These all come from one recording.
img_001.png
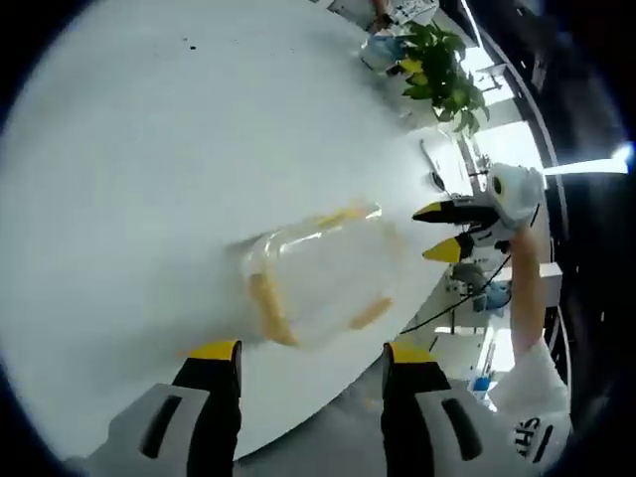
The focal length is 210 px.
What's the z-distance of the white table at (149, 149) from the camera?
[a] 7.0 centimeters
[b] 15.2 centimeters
[b]
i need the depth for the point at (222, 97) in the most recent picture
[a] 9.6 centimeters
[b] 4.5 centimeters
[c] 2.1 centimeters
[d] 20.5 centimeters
[d]
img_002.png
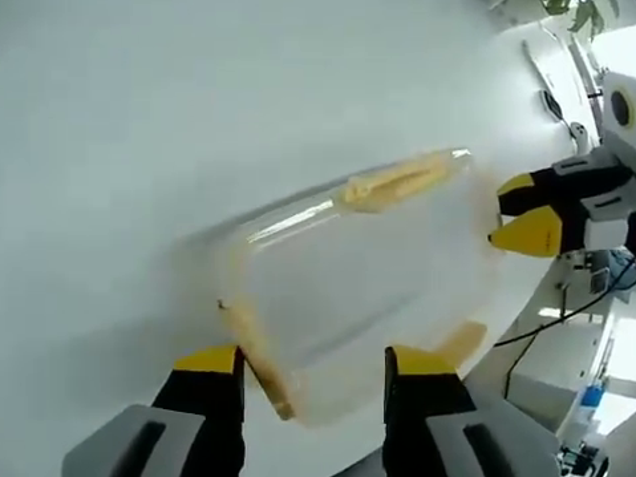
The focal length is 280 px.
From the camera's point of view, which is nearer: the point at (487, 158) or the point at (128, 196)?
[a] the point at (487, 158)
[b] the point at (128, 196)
[b]
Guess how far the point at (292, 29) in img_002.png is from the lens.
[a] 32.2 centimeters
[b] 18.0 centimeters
[b]
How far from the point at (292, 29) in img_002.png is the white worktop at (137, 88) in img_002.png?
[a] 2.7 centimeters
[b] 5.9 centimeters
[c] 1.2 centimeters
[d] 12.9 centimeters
[d]
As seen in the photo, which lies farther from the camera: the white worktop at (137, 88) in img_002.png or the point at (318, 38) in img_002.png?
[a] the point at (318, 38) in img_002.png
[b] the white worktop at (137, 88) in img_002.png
[a]
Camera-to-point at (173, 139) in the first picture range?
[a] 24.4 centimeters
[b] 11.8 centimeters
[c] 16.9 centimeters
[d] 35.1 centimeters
[c]
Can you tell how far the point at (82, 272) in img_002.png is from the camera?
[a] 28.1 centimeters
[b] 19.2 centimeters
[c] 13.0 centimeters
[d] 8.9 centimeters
[c]
